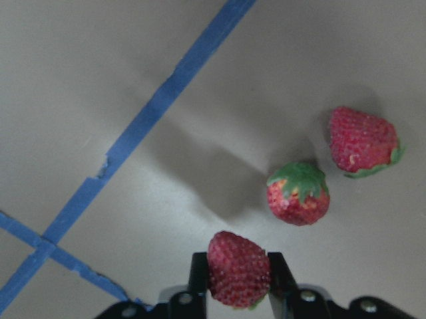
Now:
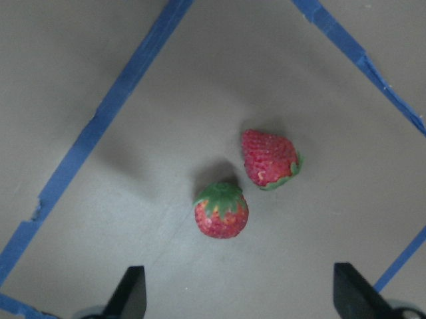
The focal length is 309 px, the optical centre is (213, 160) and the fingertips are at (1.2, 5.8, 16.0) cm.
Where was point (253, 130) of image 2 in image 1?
[347, 107]
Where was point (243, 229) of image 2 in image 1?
[322, 218]
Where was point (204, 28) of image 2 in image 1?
out of view
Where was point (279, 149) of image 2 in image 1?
[379, 131]
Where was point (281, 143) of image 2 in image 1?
[382, 125]
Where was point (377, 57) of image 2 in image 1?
out of view
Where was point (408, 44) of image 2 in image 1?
out of view
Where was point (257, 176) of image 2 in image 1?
[347, 159]
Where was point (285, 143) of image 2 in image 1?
[387, 125]
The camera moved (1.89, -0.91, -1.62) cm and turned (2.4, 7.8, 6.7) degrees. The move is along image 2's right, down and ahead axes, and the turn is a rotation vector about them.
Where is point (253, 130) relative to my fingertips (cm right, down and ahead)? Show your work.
Match in image 1: (347, 107)
Lens distortion: small
With the camera's turn undone = (347, 107) rotated by (-2.4, -7.8, -6.7) degrees = (293, 110)
Shift in x = 293 - 253 = 40 px
Pixels from centre = 293 - 213 = 80 px
Depth = (focal length * move right - pixels from centre * move ahead) / shift = (309 * 1.89 - 80 * (-1.62)) / 40 = (584.01 - (-129.6)) / 40 = 713.61 / 40 = 17.8 cm
Right of the camera = (x - centre x) * depth / focal length = (253 - 213) * 17.8 / 309 = 2.3 cm
Down from the camera = (y - centre y) * depth / focal length = (130 - 160) * 17.8 / 309 = -1.7 cm
Offset = (right, down, depth) - fingertips = (2.3, -1.7, 17.8) - (1.2, 5.8, 16.0) = (1.1, -7.5, 1.8) cm
If I closed now, would that point be between the fingertips? no
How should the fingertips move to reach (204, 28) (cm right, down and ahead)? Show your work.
Match in image 1: out of view, so can't triangulate
Depth by eye ~ 16.4 cm
Right of the camera = (x - centre x) * depth / focal length = (204 - 213) * 16.4 / 309 = -0.5 cm
Down from the camera = (y - centre y) * depth / focal length = (28 - 160) * 16.4 / 309 = -7.0 cm
Offset = (right, down, depth) - fingertips = (-0.5, -7.0, 16.4) - (1.2, 5.8, 16.0) = (-1.7, -12.8, 0.4) cm
If I closed now, would that point be between the fingertips? no
